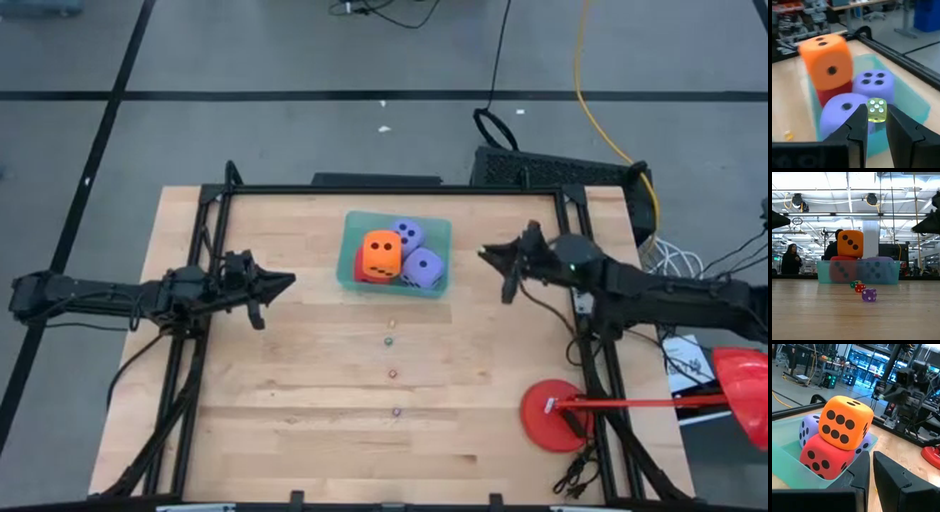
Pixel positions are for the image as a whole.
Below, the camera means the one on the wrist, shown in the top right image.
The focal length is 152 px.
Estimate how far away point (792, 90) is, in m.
0.45
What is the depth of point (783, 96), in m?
0.43
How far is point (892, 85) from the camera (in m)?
0.29
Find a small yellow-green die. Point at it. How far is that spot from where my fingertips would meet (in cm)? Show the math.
Where the fingertips would meet: at (875, 110), depth ≈ 10.9 cm
Small yellow-green die: at (875, 111), depth ≈ 10.7 cm
Forward = object depth - fingertip depth = 10.7 - 10.9 = -0.2 cm
Right of the fingertips ≈ 0.0 cm
Down from the fingertips ≈ 0.0 cm
Straight-line distance = sqrt(forward^2 + right^2 + down^2) = sqrt((-0.2)^2 + 0.0^2 + 0.0^2) = 0.2 cm
